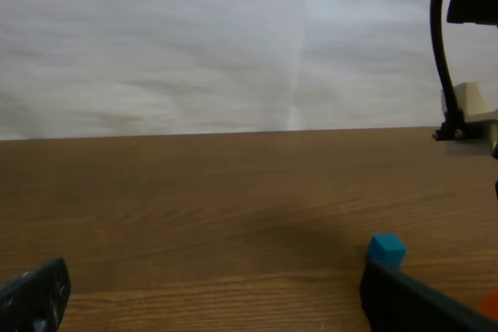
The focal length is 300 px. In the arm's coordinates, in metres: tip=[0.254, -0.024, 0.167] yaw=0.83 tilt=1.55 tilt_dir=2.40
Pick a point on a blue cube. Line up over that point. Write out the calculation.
Blue cube: at (387, 249)
Where the gripper would land: below the picture
Offset right in the picture ≈ 0.177 m
Offset up in the picture ≈ 0.184 m
Picture right, in the arm's axes = (cos(yaw), sin(yaw)) = (cos(0.83), sin(0.83)) = (0.675, 0.738)
Picture up, in the arm's axes = (-sin(yaw), cos(yaw)) = (-0.738, 0.675)
Move = offset right × picture right + offset up × picture up = 0.177 × (0.675, 0.738) + 0.184 × (-0.738, 0.675) = (-0.016, 0.255) m
New position = tip + move = (0.254, -0.024) + (-0.016, 0.255) = (0.238, 0.231) m
Length of the move = √((-0.016)² + 0.255²) = 0.256 m
Lined up already (within 0.02 m)? 0.256 ≥ 0.02, so no
